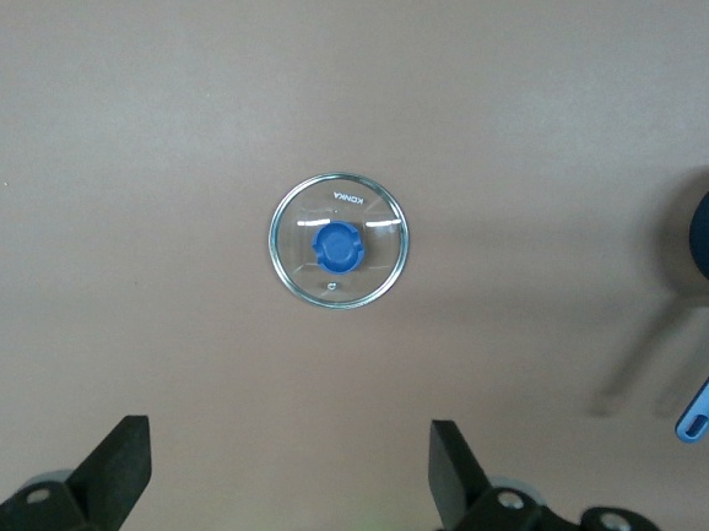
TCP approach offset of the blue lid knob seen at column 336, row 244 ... 39.0 cm
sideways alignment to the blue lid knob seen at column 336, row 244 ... Right 2.8 cm
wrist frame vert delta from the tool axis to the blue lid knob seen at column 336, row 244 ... Up 5.5 cm
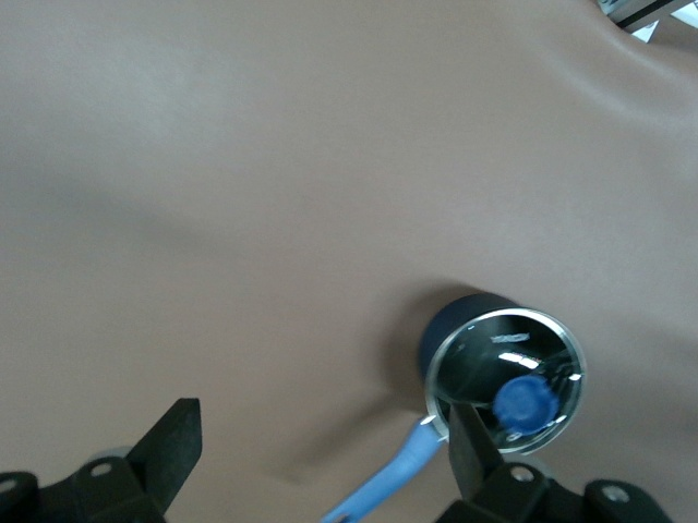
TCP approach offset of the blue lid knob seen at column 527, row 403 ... 23.6 cm
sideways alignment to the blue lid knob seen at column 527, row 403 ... Right 17.9 cm
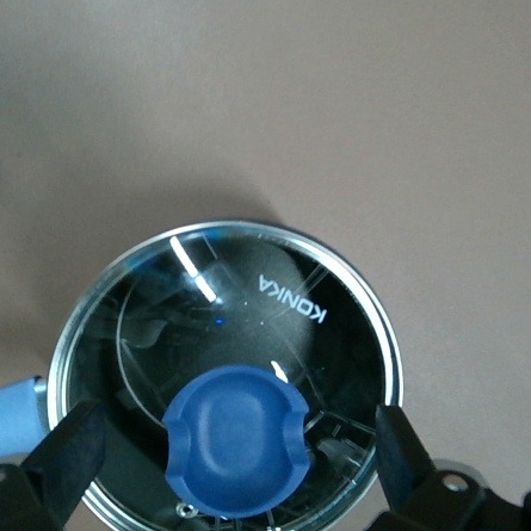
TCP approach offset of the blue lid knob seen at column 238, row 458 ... 1.4 cm
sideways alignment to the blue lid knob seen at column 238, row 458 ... Left 0.2 cm
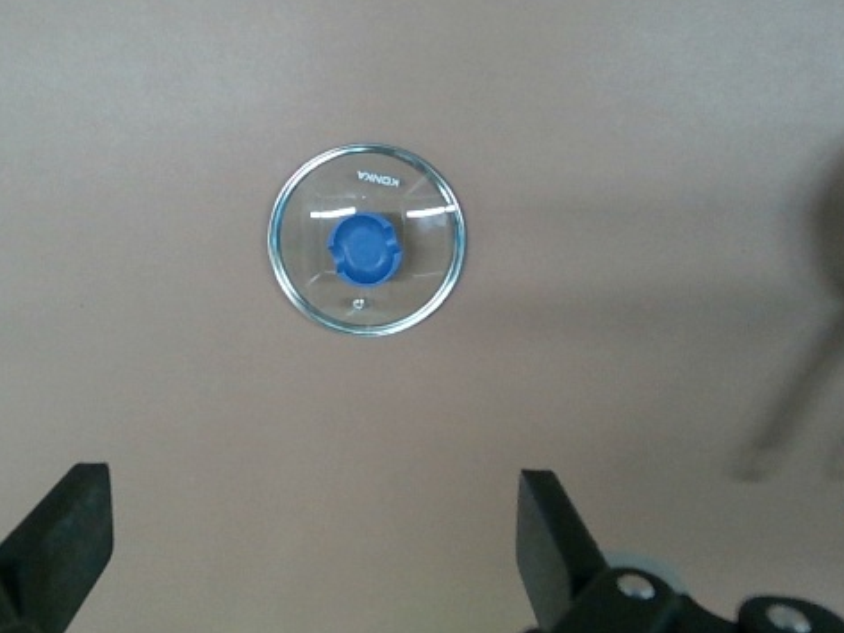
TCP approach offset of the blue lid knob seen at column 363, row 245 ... 40.4 cm
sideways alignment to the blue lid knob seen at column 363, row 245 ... Right 1.3 cm
